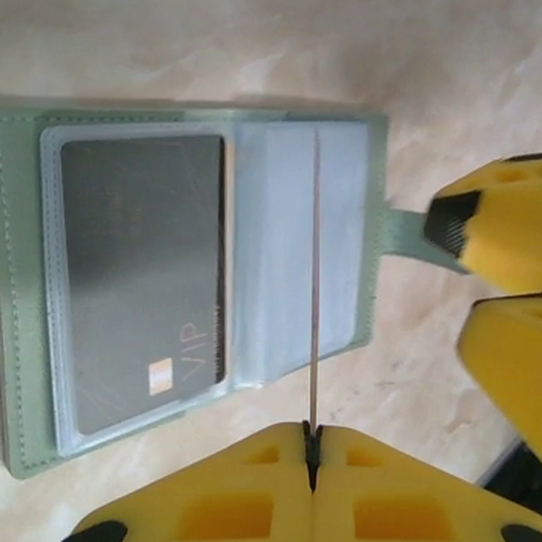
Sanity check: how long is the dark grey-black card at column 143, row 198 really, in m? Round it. Approximately 0.09 m
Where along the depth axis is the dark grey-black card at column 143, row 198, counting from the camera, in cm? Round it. Approximately 18 cm
